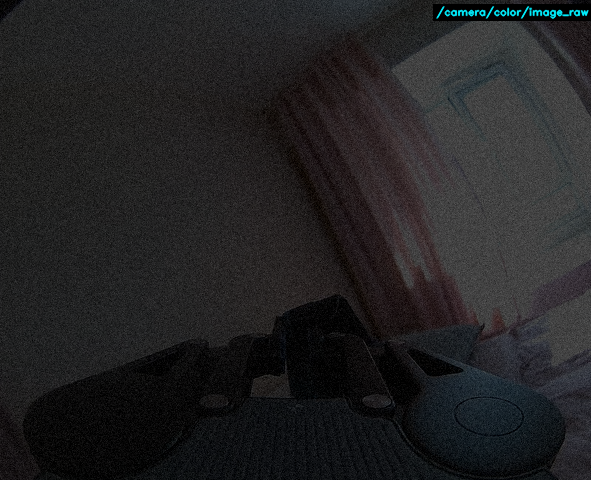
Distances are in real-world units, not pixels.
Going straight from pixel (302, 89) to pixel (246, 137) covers 1.8 feet.
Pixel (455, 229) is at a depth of 4.5 feet.
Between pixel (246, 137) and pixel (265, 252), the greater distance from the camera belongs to pixel (246, 137).
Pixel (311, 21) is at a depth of 4.1 feet.
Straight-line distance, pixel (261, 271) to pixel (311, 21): 5.1 feet.
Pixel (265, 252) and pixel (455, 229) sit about 3.5 feet from each other.
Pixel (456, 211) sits 4.5 feet from the camera.
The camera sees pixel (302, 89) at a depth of 5.7 feet.
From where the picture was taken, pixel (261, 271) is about 4.5 feet away.
